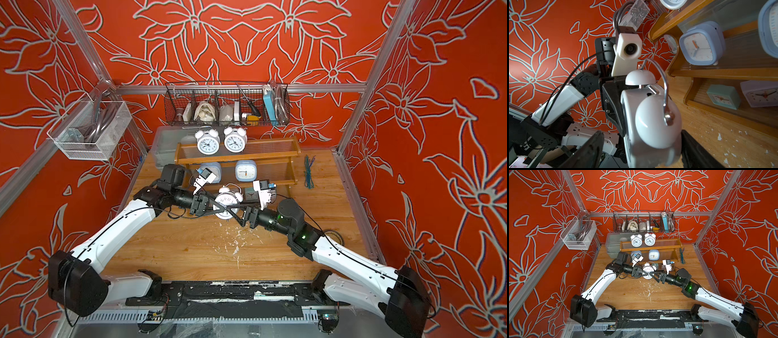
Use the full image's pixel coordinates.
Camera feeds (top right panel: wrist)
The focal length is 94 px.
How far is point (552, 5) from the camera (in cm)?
51.4
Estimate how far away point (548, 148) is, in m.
0.309
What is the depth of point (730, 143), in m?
0.249
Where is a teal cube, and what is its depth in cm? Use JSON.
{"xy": [723, 97], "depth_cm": 25.8}
